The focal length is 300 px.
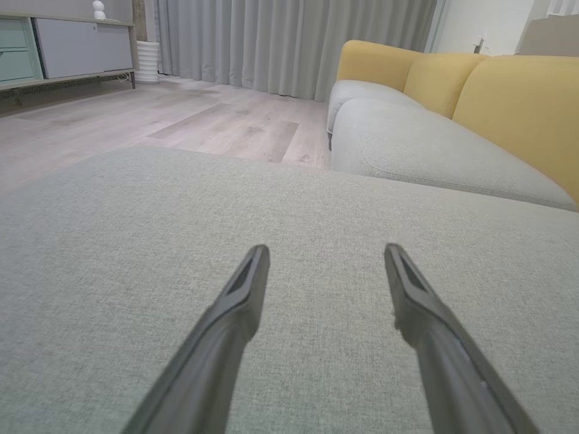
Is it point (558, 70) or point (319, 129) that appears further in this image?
point (319, 129)

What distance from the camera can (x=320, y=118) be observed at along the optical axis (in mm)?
2638

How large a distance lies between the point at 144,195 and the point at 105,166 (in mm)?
119

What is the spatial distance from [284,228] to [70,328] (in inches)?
6.79

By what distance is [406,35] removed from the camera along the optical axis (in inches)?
123.32

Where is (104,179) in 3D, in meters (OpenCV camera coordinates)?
(-0.212, -0.043, 0.364)

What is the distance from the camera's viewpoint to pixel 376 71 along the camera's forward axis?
2544 millimetres

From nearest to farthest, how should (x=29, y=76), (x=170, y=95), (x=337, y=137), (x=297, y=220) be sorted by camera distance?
1. (x=297, y=220)
2. (x=337, y=137)
3. (x=29, y=76)
4. (x=170, y=95)

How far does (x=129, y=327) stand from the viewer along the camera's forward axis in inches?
7.45

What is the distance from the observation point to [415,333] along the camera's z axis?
7.6 cm

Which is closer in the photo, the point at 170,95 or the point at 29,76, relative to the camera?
the point at 29,76

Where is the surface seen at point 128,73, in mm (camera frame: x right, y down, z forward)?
(-1346, -1213, 2663)

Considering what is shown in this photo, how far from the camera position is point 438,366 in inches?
2.41

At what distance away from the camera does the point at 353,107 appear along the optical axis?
4.180 ft

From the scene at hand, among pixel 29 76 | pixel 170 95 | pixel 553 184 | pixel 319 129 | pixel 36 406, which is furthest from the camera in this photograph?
pixel 170 95

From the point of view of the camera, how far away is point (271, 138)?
1.91 m

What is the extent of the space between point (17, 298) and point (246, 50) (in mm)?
3727

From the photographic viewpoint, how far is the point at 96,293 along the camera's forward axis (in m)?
0.21

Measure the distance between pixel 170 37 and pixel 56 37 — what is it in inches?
72.81

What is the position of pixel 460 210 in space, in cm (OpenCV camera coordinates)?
(22.1, -0.9, 35.8)

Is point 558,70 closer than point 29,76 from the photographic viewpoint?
Yes

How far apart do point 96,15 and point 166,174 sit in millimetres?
2862

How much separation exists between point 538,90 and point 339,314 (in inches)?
45.65
